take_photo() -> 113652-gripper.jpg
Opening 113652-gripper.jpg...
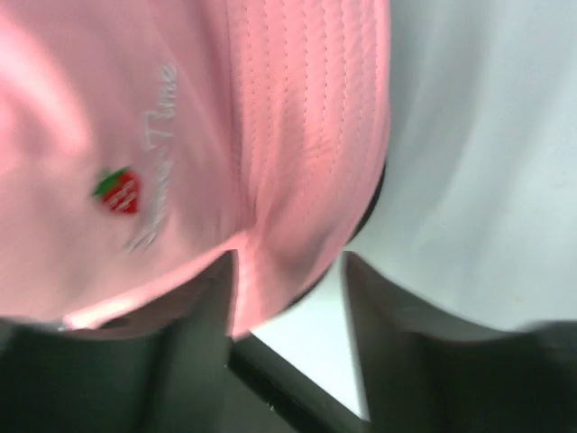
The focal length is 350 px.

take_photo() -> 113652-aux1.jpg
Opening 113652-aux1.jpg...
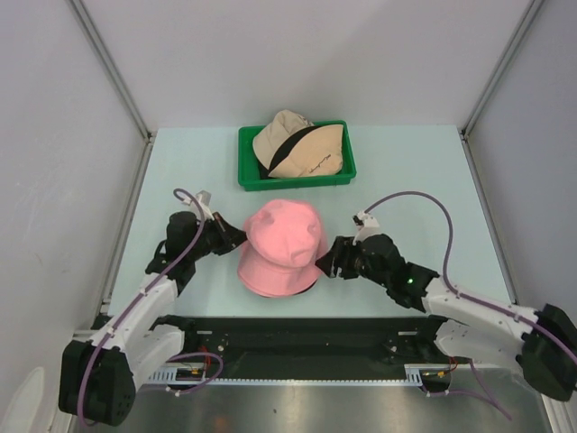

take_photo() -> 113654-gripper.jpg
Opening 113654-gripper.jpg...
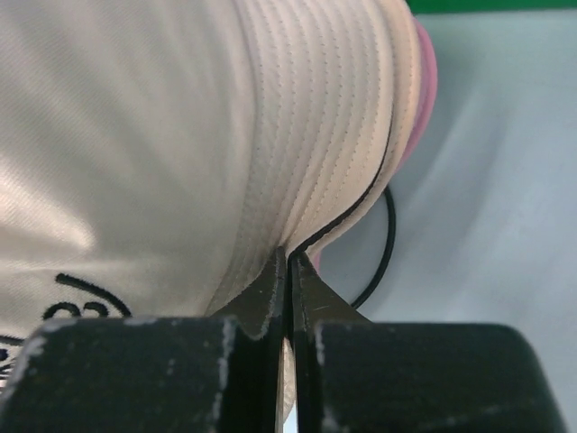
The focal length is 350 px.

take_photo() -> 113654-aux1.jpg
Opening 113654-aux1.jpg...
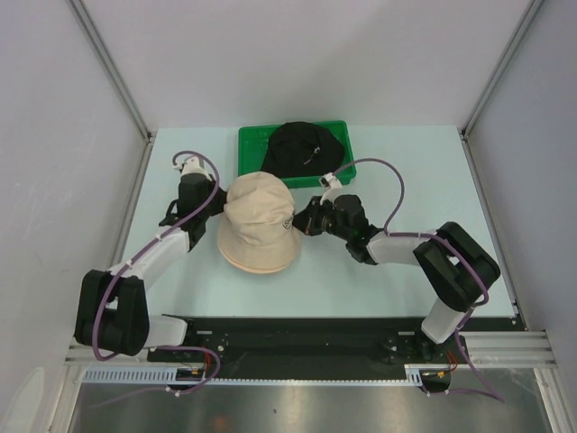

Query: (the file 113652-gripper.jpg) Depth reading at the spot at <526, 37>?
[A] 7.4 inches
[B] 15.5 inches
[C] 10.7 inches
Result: A
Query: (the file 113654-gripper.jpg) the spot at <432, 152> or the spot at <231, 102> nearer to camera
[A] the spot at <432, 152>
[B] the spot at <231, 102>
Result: B
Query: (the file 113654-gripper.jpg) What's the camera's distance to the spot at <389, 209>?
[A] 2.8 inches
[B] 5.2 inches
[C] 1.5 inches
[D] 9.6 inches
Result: D
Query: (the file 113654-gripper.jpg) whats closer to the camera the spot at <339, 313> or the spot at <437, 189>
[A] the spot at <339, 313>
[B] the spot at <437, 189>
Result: A
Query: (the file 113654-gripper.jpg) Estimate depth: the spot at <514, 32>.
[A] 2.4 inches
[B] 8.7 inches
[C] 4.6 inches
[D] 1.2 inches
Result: B
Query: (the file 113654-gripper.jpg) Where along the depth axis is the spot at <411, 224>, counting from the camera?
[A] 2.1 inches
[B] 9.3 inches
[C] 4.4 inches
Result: B
